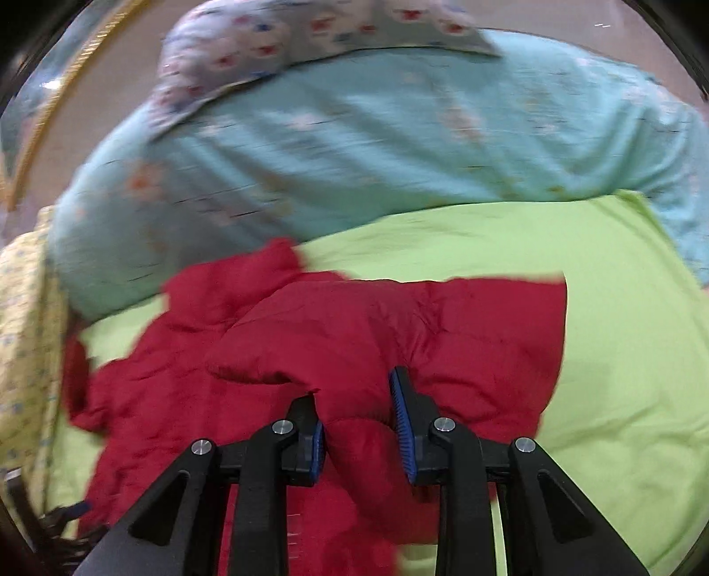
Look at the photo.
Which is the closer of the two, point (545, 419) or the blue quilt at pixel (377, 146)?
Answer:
point (545, 419)
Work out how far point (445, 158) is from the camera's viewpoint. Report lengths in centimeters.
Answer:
36.6 cm
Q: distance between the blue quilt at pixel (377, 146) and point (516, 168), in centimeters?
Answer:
23.5 cm
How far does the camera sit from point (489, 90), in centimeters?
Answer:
30.1 cm
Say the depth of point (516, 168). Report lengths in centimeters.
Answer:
36.1 cm
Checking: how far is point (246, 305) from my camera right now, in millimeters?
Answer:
355 mm
